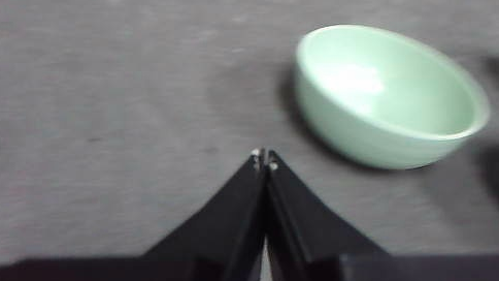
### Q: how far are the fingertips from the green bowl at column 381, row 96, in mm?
293

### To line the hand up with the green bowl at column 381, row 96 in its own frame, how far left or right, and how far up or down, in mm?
right 99, then down 88

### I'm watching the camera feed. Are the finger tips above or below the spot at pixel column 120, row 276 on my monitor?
above

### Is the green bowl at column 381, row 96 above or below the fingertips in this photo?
above

